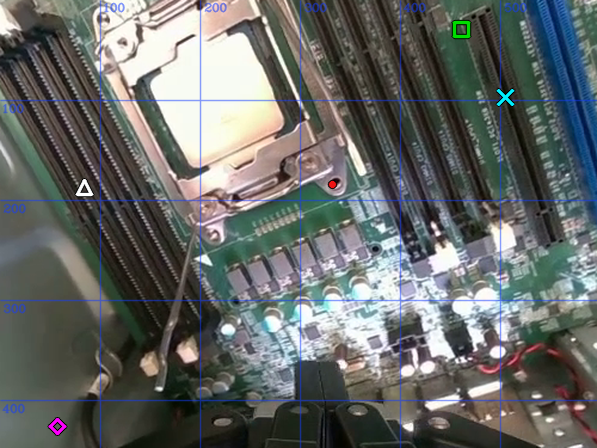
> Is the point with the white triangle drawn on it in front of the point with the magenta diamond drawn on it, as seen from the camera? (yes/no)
No.
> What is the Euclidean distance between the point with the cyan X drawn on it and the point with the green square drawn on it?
Around 0.029 m.
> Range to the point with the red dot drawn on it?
Around 0.190 m.
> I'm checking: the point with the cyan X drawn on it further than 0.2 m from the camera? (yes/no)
No.
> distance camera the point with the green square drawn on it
Around 0.169 m.
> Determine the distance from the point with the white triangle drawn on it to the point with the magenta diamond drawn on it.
Around 0.097 m.
